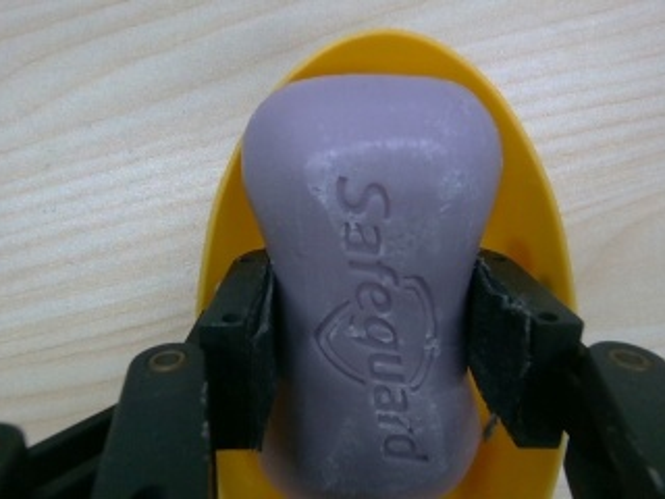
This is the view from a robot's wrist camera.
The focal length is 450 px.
* **the surface at [458, 65] distance from lens (millimeters):** 146
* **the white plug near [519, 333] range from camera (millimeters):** White plug not visible.
* **nearest pick (the yellow oval dish near [524, 208], the surface at [468, 360]):** surface at [468, 360]
